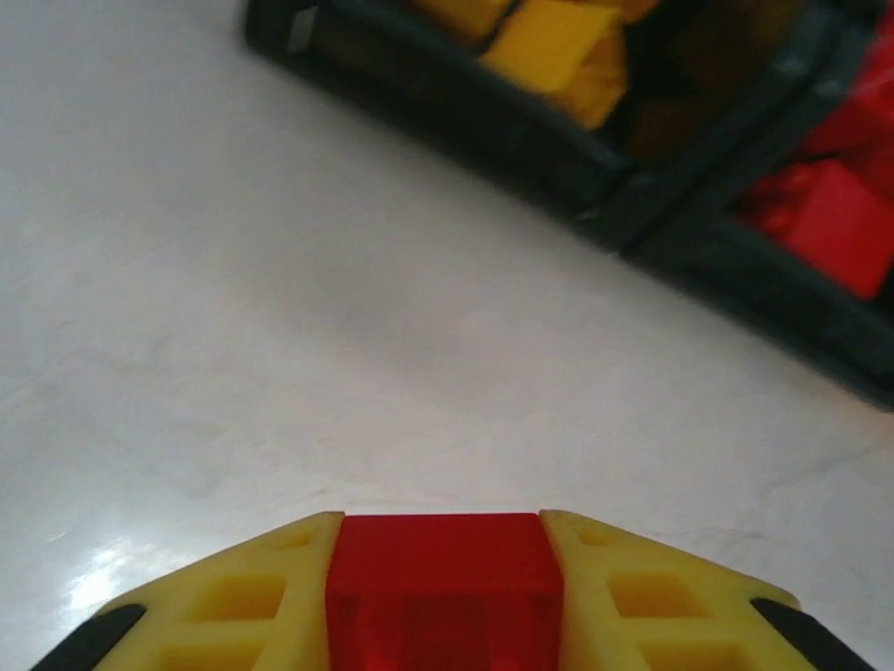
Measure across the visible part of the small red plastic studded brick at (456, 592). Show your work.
Physical span: about 2.9 cm
Opposite edges: (327, 592), (563, 592)
Span in the image = 563 - 327 = 236 px
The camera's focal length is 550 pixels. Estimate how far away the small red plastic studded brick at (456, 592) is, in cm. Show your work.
Distance = focal length * physical span / span in the image = 550 * 2.9 / 236 = 6.8 cm
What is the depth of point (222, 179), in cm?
16.7
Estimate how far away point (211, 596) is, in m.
0.067
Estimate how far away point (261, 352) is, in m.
0.172
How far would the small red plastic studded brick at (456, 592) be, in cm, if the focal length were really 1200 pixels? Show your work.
Distance = focal length * physical span / span in the image = 1200 * 2.9 / 236 = 14.7 cm
